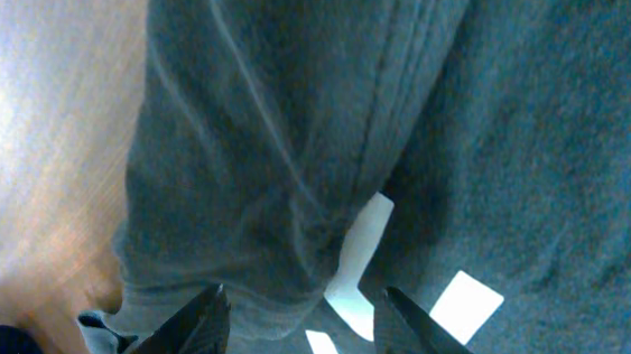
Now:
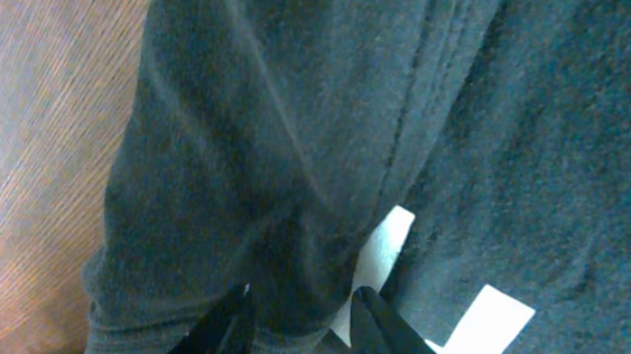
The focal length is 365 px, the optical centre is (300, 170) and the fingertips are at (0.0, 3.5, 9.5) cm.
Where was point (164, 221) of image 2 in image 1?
[174, 198]
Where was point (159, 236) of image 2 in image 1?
[171, 212]
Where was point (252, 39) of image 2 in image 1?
[231, 41]
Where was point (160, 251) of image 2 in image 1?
[172, 225]
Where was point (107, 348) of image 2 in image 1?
[136, 302]
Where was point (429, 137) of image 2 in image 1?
[401, 134]
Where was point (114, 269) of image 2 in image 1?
[135, 238]
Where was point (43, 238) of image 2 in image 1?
[86, 201]
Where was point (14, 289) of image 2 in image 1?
[68, 243]
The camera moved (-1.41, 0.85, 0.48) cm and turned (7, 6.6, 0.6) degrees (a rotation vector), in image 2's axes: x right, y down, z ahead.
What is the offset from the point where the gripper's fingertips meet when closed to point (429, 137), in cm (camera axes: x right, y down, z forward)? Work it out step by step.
In image 1: (401, 134)
Lens distortion: small
Corrected for the turn = (401, 134) rotated by (-7, -6.6, -0.6) degrees = (356, 178)
Shift in x = 356 − 429 = -73 px
Pixels from centre = 356 − 300 = 56 px
Depth = (focal length × move right − pixels from centre × move ahead) / shift = (365 × (-1.41) − 56 × 0.48) / (-73) = (-514.65 − 26.88) / (-73) = -541.53 / (-73) = 7.4 cm
Right of the camera = (x − centre x) × depth / focal length = (429 − 300) × 7.4 / 365 = 2.6 cm
Down from the camera = (y − centre y) × depth / focal length = (137 − 170) × 7.4 / 365 = -0.7 cm
Offset = (right, down, depth) − fingertips = (2.6, -0.7, 7.4) − (0.0, 3.5, 9.5) = (2.6, -4.2, -2.1) cm
Would the fingertips close on that exact spot? no
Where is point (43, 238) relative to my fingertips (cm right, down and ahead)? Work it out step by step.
In image 1: (86, 201)
Lens distortion: small, but the parallax is too slight for a reliable depth
Depth ≈ 17.4 cm
Right of the camera ≈ -12.4 cm
Down from the camera ≈ 3.3 cm
Offset = (right, down, depth) − fingertips = (-12.4, 3.3, 17.4) − (0.0, 3.5, 9.5) = (-12.4, -0.2, 7.9) cm
Would the fingertips close on that exact spot? no
